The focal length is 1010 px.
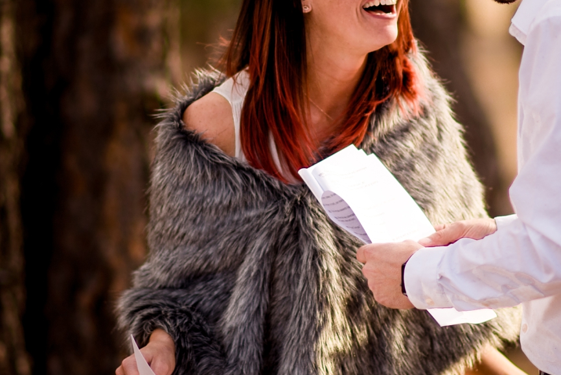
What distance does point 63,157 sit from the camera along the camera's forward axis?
149 inches

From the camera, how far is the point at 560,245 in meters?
1.79

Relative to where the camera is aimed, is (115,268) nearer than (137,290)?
No

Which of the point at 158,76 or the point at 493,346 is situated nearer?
the point at 493,346

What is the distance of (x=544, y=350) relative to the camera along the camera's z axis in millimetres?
2100

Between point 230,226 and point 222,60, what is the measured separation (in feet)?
1.74

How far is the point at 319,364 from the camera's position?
2.39 m

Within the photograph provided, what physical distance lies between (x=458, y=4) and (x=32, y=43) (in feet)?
32.3

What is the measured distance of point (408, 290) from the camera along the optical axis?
6.77ft

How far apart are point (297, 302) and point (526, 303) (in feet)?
1.75

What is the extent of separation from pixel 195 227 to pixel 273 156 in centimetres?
26

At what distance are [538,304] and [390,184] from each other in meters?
0.46

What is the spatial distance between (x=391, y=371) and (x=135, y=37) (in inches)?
69.5

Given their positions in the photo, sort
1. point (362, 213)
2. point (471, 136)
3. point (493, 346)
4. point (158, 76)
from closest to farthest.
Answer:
point (362, 213)
point (493, 346)
point (158, 76)
point (471, 136)

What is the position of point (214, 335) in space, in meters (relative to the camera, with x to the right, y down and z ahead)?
(-0.16, 0.36, 2.48)

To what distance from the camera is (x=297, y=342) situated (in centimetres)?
241

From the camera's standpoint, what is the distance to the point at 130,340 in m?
2.48

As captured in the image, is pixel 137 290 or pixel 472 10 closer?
pixel 137 290

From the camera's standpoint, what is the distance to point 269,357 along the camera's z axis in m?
2.46

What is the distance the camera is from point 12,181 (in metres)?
3.48

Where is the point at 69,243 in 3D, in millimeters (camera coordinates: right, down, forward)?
(-787, 207, 3821)

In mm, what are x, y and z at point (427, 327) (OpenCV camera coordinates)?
(372, 352, 2570)

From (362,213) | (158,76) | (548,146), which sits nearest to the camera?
(548,146)
